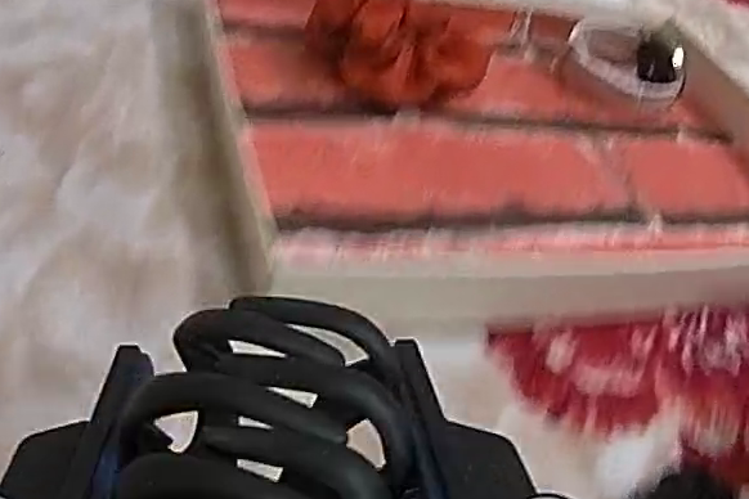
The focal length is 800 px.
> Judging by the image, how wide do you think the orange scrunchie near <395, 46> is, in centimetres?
9.0 centimeters
